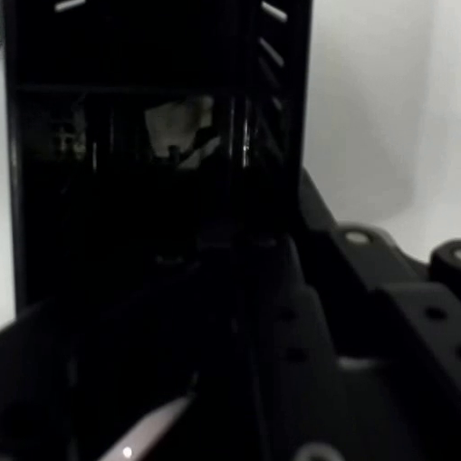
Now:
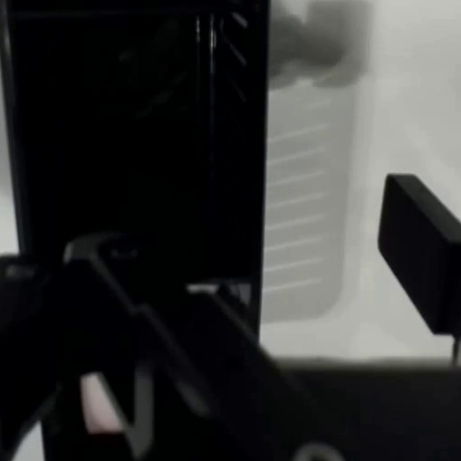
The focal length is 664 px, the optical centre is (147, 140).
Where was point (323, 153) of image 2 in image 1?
[350, 124]
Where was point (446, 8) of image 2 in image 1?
[450, 11]
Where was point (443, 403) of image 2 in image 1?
on the gripper
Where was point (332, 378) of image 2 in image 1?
on the gripper
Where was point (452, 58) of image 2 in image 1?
[453, 49]
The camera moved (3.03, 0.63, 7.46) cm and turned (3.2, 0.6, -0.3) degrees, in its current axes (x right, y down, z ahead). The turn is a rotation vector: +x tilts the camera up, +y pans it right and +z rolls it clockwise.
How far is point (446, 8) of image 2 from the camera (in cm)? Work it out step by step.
Same point in image 1: (450, 11)
Lens distortion: small
Without the rotation = (450, 11) rotated by (-3.2, -0.6, 0.3) degrees = (439, 51)
Disparity in y = 51 - 8 = 43 px
Pixels from centre = 51 - 140 = -89 px
Depth = (focal length * move down - pixels from centre * move ahead) / disparity = (664 * 0.63 - (-89) * 7.46) / 43 = (418.32 - (-663.94)) / 43 = 1082.26 / 43 = 25.2 cm
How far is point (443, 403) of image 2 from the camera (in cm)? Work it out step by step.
Same point in image 1: it moves with the camera, so can't triangulate
Estimated depth ~ 8.8 cm
